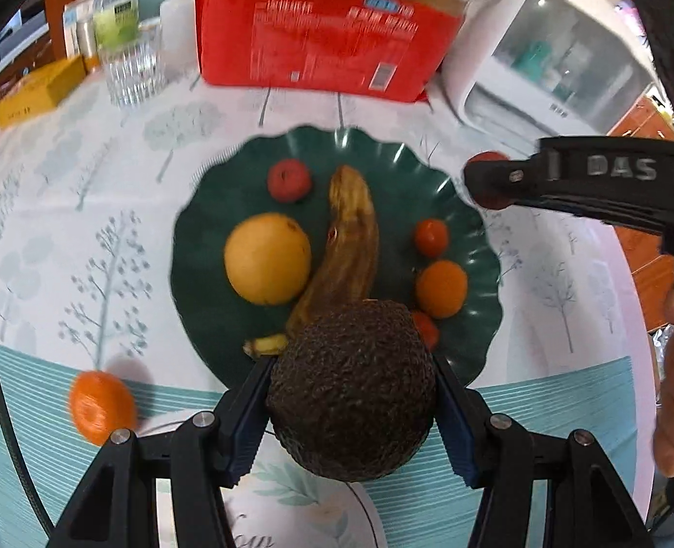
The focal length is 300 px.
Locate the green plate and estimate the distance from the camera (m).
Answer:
(204,228), 0.189 m

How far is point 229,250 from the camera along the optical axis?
0.527 ft

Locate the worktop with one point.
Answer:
[82,189]

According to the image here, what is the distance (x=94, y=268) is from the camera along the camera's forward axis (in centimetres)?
17.5

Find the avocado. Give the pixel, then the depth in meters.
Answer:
(353, 389), 0.076 meters

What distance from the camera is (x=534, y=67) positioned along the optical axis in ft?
0.918

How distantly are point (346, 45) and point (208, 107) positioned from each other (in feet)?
0.532

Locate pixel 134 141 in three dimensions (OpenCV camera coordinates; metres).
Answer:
(-0.207, -0.136, 0.233)

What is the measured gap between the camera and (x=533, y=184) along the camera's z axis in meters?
0.103

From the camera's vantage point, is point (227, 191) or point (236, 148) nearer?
point (227, 191)

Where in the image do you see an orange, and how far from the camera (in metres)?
(441, 288), 0.187 metres

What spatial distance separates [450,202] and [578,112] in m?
0.278

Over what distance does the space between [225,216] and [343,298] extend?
0.348 ft

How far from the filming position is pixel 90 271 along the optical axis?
6.83 inches

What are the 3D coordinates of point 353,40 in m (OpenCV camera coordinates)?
(0.014, -0.246, 0.246)

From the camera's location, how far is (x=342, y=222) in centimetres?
18.9

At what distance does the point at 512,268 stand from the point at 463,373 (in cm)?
14.0

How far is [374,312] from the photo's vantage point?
9.9 cm

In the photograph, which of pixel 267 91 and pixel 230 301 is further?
pixel 267 91

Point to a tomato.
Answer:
(432,237)

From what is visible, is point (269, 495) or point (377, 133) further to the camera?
point (377, 133)

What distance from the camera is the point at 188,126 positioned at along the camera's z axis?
25.3 centimetres
